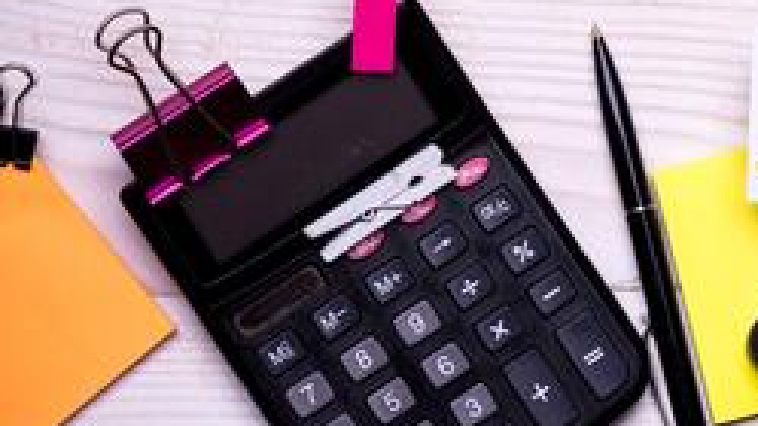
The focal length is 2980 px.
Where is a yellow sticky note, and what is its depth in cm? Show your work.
Position in the image: (729, 272)
Endpoints: (722, 153), (744, 418)
Apparent size = √((744 - 722)² + (418 - 153)²) = 266 px
Actual size ≈ 7.6 cm
Distance from the camera = focal length · actual size / apparent size = 2980 · 7.6 / 266 = 85.1 cm
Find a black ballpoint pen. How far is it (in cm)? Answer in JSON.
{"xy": [652, 257], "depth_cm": 85.2}
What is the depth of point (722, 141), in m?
0.865
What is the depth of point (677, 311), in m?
0.853
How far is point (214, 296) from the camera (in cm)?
84.7
